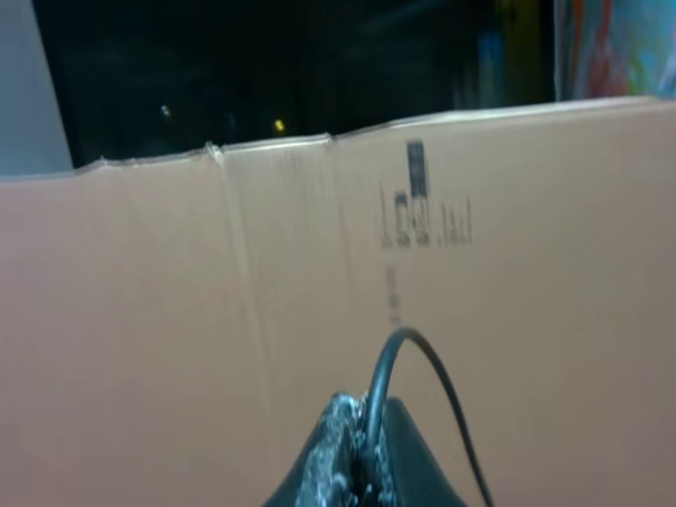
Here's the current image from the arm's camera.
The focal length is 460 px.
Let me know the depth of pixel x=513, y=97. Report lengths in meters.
2.62
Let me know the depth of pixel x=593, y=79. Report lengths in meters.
1.60
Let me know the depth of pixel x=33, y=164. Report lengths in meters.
2.73
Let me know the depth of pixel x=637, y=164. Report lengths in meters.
0.47
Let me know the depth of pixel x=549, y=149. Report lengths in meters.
0.49
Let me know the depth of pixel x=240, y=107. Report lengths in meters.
3.06
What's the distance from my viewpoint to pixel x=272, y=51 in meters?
2.95
